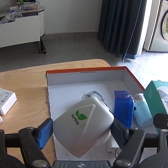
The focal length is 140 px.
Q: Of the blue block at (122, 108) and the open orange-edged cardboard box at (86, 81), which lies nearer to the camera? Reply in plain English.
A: Between the blue block at (122, 108) and the open orange-edged cardboard box at (86, 81), the lens is nearest to the blue block.
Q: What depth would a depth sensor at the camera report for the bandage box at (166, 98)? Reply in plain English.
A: Along the camera's viewing axis, the bandage box at (166, 98) is 16.9 centimeters out.
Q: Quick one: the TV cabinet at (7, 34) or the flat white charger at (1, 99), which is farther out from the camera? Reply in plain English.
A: Measured from the camera, the farther of the flat white charger at (1, 99) and the TV cabinet at (7, 34) is the TV cabinet.
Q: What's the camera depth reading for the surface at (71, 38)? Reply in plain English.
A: The distance from the camera to the surface at (71, 38) is 172.8 centimeters.
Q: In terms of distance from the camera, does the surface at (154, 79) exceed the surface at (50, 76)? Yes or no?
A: Yes
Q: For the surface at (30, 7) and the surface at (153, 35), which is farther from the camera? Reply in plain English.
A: Between the surface at (30, 7) and the surface at (153, 35), the greater distance from the camera belongs to the surface at (153, 35).
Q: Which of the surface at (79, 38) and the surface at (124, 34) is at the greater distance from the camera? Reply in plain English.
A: Seen from the camera, of the surface at (79, 38) and the surface at (124, 34) the further one is the surface at (79, 38).
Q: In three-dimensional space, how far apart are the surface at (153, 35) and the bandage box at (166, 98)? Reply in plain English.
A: Straight-line distance, the surface at (153, 35) to the bandage box at (166, 98): 167.5 centimeters.
